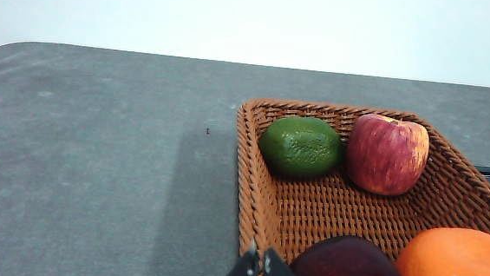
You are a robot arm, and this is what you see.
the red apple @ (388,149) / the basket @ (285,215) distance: 10.3 centimetres.
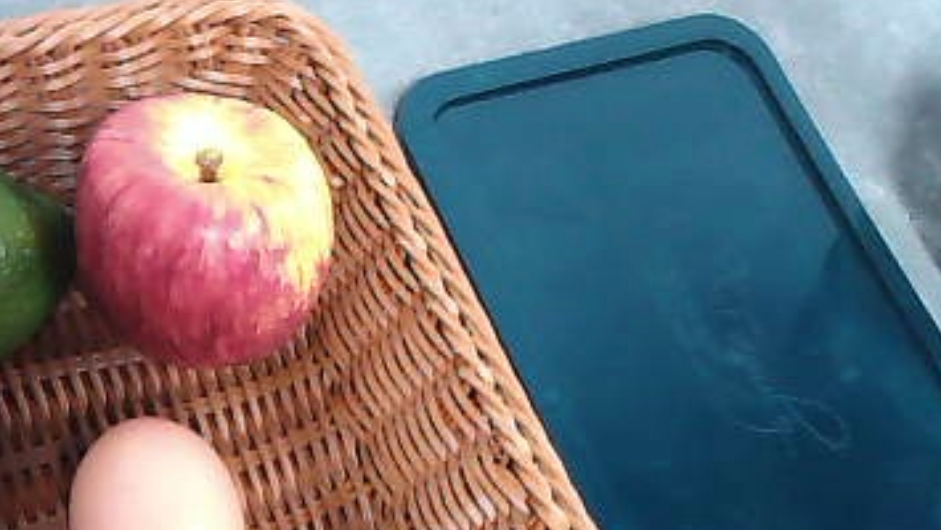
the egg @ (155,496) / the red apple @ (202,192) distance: 8.0 centimetres.
